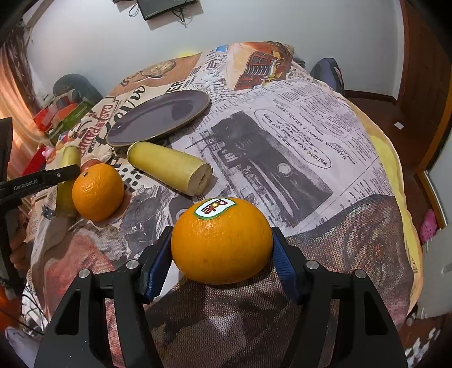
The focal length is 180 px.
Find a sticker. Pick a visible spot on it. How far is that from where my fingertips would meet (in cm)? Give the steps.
Where the fingertips would meet: pixel (222, 236), depth ≈ 12.9 cm
Sticker: pixel (215, 208), depth ≈ 9.1 cm
Ahead = object depth − fingertip depth = 9.1 − 12.9 = -3.8 cm
Right of the fingertips ≈ -0.4 cm
Down from the fingertips ≈ -2.6 cm
Total distance = √(ahead² + right² + down²) = √((-3.8)² + (-0.4)² + (-2.6)²) = 4.6 cm
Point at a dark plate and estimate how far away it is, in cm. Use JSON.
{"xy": [158, 119], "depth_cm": 28.4}
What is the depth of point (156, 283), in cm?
7.1
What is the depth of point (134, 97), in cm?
40.4
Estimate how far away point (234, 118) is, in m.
0.228
